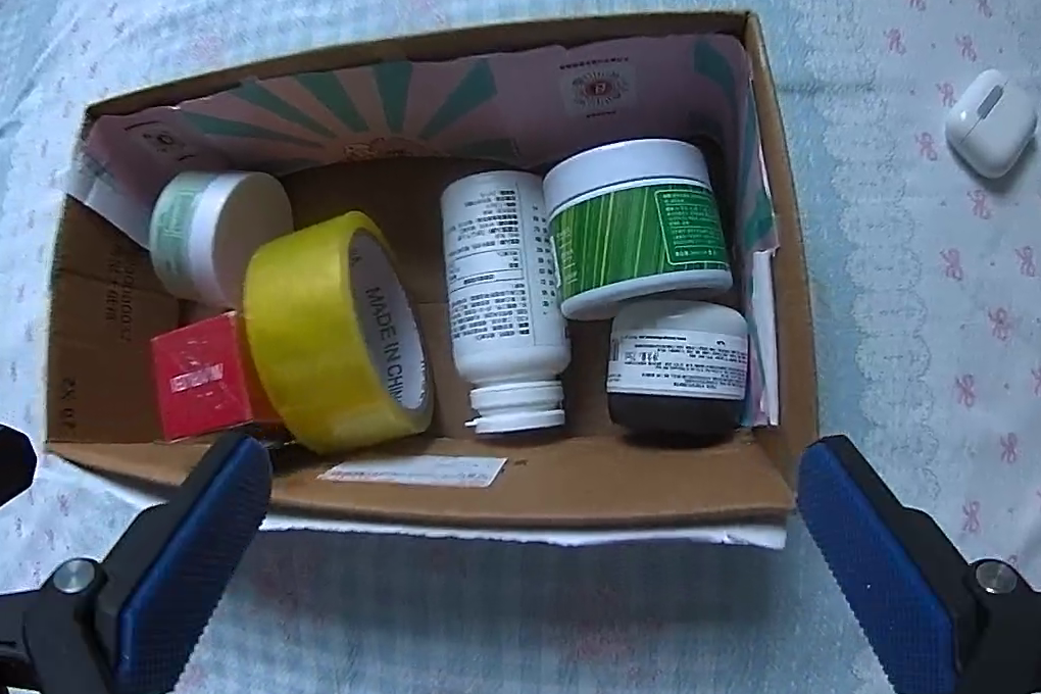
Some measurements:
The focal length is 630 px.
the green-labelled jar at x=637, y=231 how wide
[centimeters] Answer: About 6cm.
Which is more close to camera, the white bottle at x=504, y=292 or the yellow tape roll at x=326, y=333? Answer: The yellow tape roll.
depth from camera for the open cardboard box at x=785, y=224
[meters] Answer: About 0.18m.
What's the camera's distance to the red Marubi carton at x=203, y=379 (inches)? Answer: About 8in.
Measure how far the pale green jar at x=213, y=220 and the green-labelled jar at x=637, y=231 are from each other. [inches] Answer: About 7in.
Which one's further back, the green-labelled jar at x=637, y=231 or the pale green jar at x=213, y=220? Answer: The pale green jar.
